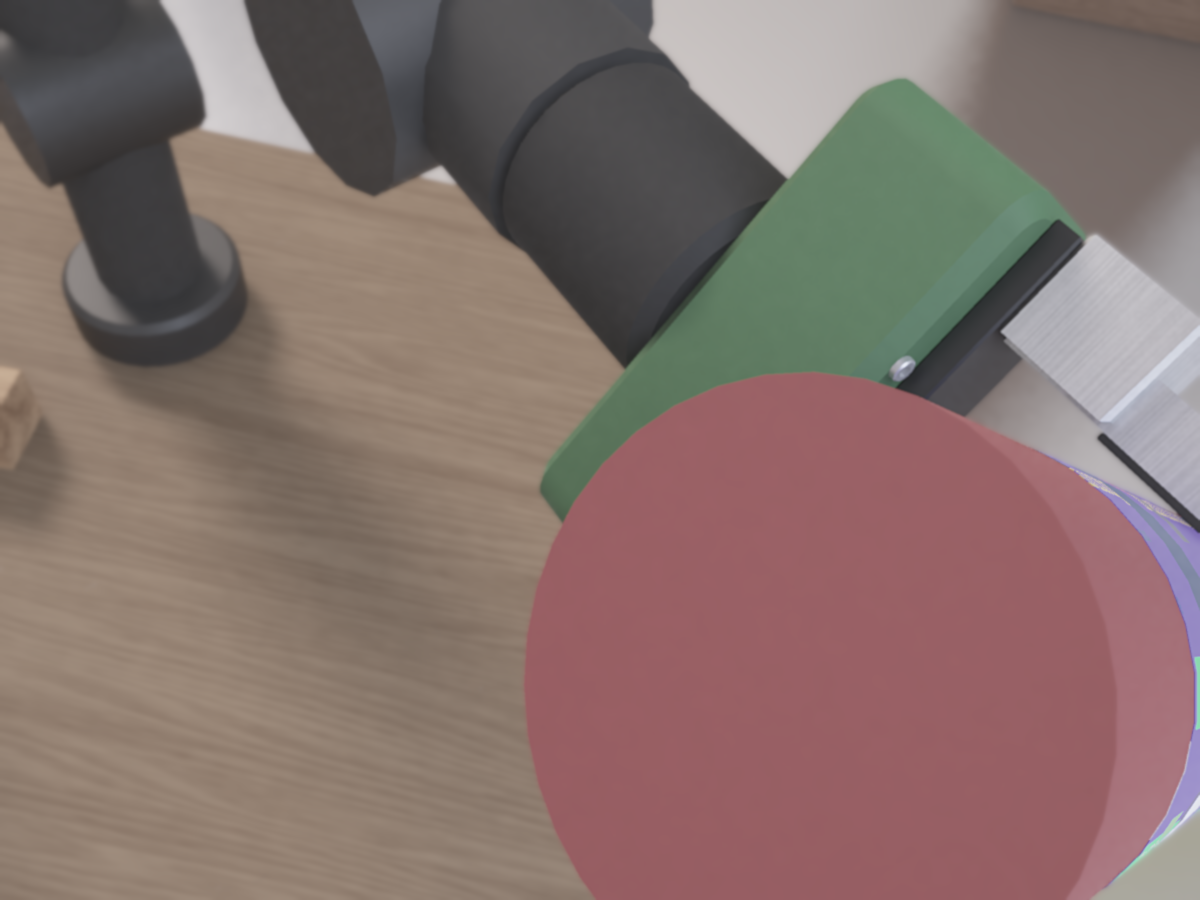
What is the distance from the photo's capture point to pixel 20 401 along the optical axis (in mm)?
626

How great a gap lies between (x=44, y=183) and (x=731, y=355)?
463mm

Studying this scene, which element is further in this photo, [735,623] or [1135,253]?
[1135,253]

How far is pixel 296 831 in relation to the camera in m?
0.535

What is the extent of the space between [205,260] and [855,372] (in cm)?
54.3

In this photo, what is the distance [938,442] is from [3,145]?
0.800m

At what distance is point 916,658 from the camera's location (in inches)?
4.19

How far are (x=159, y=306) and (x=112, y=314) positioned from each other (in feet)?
0.080

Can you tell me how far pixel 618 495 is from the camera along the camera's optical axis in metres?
0.126

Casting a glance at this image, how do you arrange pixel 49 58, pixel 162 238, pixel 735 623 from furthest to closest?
pixel 162 238, pixel 49 58, pixel 735 623

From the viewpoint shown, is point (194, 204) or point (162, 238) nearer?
point (162, 238)

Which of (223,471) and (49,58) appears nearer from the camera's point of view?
(49,58)

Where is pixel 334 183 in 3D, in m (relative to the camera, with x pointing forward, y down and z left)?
(0.770, -0.170, 0.169)

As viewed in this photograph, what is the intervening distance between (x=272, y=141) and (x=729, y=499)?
191.5 cm

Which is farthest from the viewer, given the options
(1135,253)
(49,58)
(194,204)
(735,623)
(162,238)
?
(1135,253)

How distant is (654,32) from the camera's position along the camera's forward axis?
6.975 ft

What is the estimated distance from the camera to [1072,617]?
10.0 cm

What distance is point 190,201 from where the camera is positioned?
75.2 cm

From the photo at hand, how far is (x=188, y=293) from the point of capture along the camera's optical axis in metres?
0.663

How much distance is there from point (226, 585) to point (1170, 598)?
0.536 metres

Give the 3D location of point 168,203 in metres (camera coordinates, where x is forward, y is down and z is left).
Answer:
(0.618, -0.126, 0.221)

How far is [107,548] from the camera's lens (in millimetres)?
609

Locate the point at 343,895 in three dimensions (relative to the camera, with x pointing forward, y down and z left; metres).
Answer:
(0.521, 0.192, 0.111)
